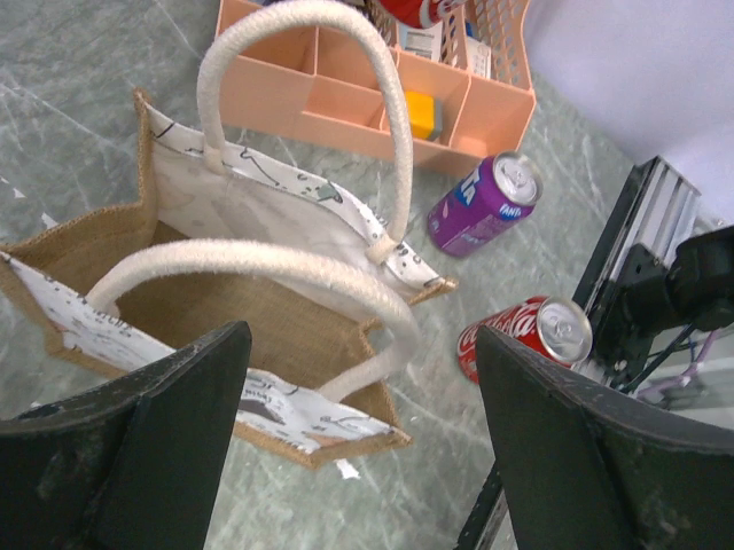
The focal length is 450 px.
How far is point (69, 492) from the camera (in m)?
0.065
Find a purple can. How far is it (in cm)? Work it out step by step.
Location: (498, 195)
Opposite edges: (431, 236), (536, 167)
Span in pixels = √((536 − 431)² + (236 − 167)²) = 126 px
Real span ≈ 11.7 cm
Distance = focal length × real span ÷ span in pixels = 450 × 11.7 ÷ 126 = 41.8 cm
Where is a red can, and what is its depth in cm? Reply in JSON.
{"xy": [552, 325], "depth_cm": 35.0}
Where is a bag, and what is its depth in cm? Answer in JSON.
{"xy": [310, 332], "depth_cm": 39.2}
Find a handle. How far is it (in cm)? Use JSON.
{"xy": [283, 16], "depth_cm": 17.3}
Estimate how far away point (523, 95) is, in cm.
48.3
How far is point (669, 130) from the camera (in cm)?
65.6
